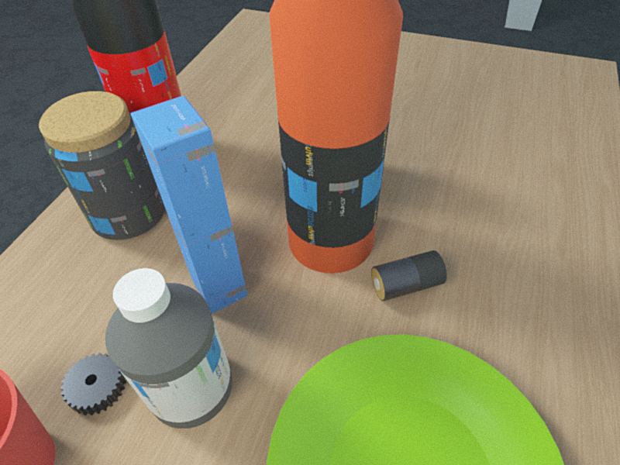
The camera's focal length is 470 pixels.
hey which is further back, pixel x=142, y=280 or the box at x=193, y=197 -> The box at x=193, y=197.
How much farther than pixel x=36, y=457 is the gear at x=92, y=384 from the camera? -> 0.054 meters.
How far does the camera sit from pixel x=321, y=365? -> 0.370 meters.
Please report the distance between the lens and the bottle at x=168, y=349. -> 0.287 meters.
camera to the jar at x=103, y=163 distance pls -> 0.410 meters.
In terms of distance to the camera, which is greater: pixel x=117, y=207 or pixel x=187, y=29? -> Pixel x=187, y=29.
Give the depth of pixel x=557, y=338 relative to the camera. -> 0.406 meters.
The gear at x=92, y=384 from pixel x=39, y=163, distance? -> 1.661 meters.
